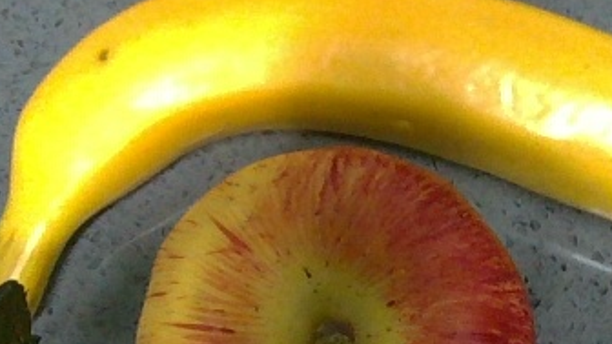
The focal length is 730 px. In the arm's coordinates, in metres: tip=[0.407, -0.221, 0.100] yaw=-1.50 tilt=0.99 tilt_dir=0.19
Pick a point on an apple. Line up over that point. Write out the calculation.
Apple: pixel (336, 339)
Spot straight below the gripper: (333, 298)
Error right in the image ≈ 0.000 m
Error up in the image ≈ -0.007 m
Image right, in the arm's axes = (cos(yaw), sin(yaw)) = (cos(-1.50), sin(-1.50)) = (0.071, -0.997)
Image up, in the arm's axes = (-sin(yaw), cos(yaw)) = (0.997, 0.071)
Move = error right × image right + error up × image up = 0.000 × (0.071, -0.997) + (-0.007) × (0.997, 0.071) = (-0.007, 0.000) m
New position = tip + move = (0.407, -0.221) + (-0.007, 0.000) = (0.400, -0.221) m
Length of the move = √((-0.007)² + 0.000²) = 0.007 m
Lined up before moving (within 0.02 m)? 0.007 < 0.02, so yes
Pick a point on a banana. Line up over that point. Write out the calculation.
Banana: pixel (485, 80)
Spot straight below the gripper: (333, 298)
Error right in the image ≈ 0.033 m
Error up in the image ≈ 0.052 m
Image right, in the arm's axes = (cos(yaw), sin(yaw)) = (cos(-1.50), sin(-1.50)) = (0.071, -0.997)
Image up, in the arm's axes = (-sin(yaw), cos(yaw)) = (0.997, 0.071)
Move = error right × image right + error up × image up = 0.033 × (0.071, -0.997) + 0.052 × (0.997, 0.071) = (0.054, -0.029) m
New position = tip + move = (0.407, -0.221) + (0.054, -0.029) = (0.461, -0.250) m
Length of the move = √(0.054² + (-0.029)²) = 0.061 m
Lined up before moving (within 0.02 m)? 0.061 ≥ 0.02, so no
